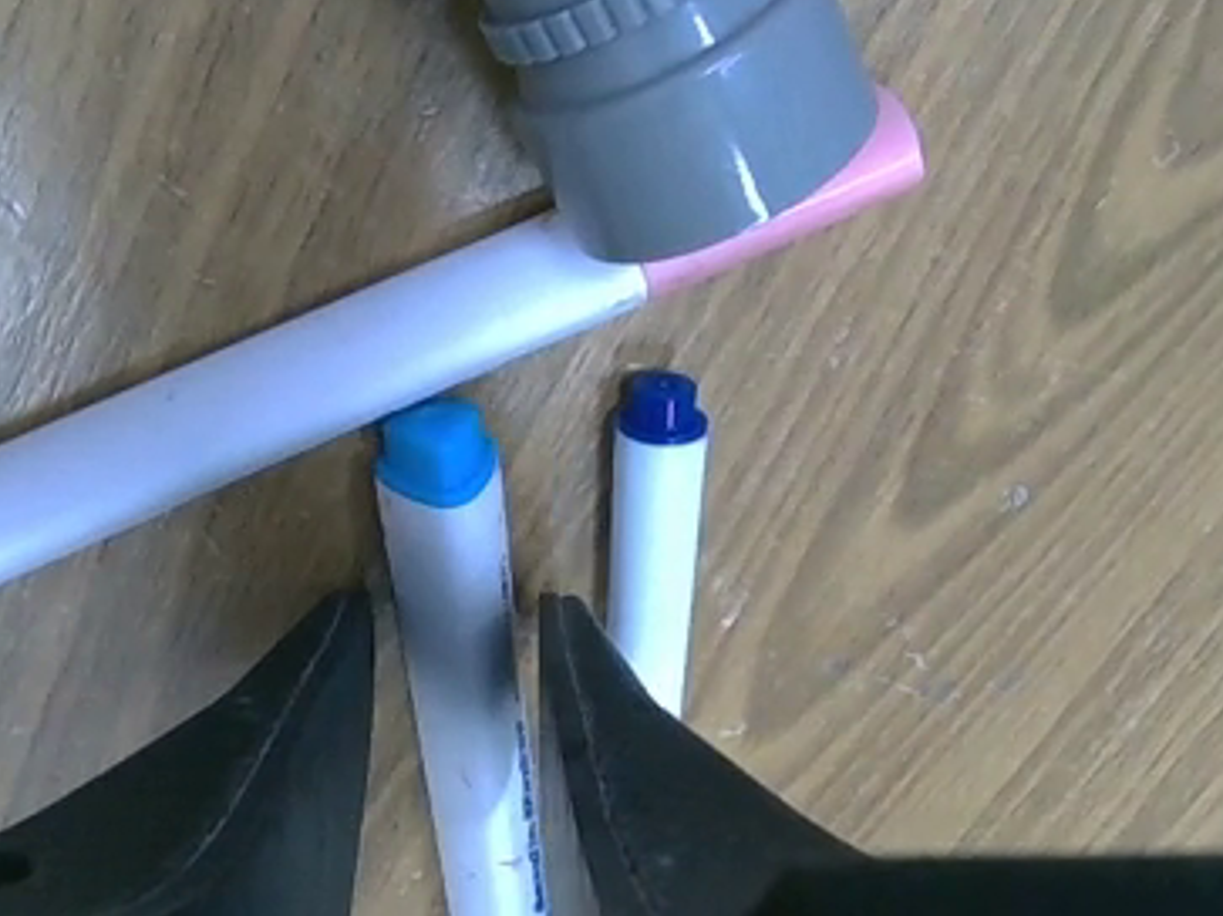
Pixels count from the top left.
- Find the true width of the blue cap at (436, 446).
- 0.5 in
